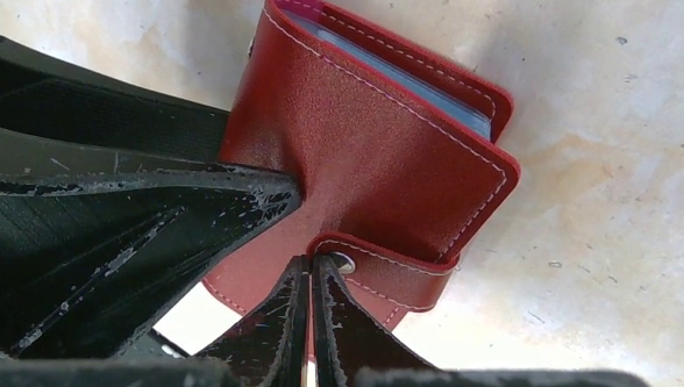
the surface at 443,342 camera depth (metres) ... 0.172
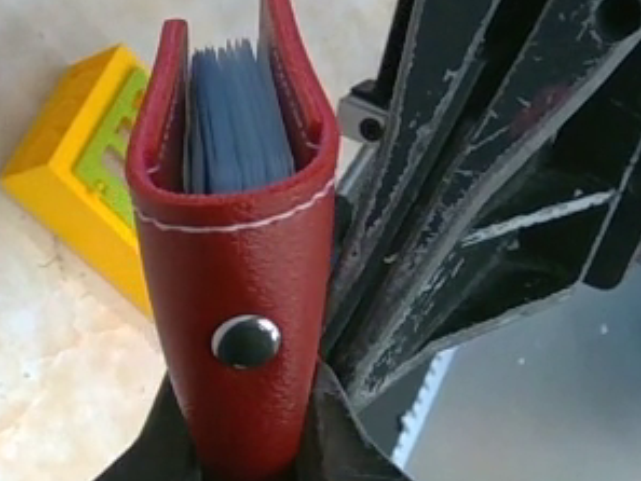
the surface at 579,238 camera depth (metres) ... 0.200
